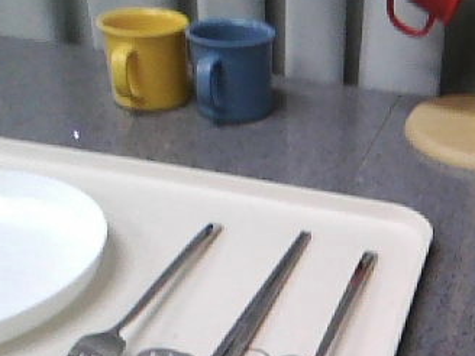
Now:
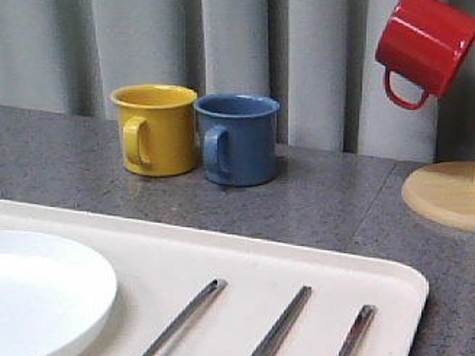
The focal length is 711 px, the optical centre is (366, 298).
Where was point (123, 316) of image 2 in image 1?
[115, 262]
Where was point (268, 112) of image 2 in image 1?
[264, 39]
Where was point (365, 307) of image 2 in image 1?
[366, 254]
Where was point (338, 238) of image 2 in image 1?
[338, 178]
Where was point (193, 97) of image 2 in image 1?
[184, 23]
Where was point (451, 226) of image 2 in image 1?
[456, 165]
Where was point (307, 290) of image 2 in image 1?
[306, 235]
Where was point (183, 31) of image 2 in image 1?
out of view
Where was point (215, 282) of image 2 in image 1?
[210, 227]
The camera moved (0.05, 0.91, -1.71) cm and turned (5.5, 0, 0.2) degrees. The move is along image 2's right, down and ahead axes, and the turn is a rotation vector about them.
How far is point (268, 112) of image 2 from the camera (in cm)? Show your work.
Same point in image 1: (264, 39)
Lens distortion: small
Without the rotation = (264, 39) rotated by (-5.5, 0, -0.2) degrees = (266, 114)
Parallax in x = 266 - 268 = -2 px, too small to triangulate
Depth ~ 63.0 cm
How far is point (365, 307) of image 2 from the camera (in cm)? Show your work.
Same point in image 1: (366, 254)
Lens distortion: small
Without the rotation = (366, 254) rotated by (-5.5, 0, -0.2) degrees = (366, 322)
Parallax in y = 322 - 307 = 15 px
Pixels from centre = 322 - 298 = 24 px
Depth = (focal length * move down - pixels from centre * move ahead) / parallax = (711 * 0.91 - 24 * (-1.71)) / 15 = (647.01 - (-41.04)) / 15 = 688.05 / 15 = 45.9 cm
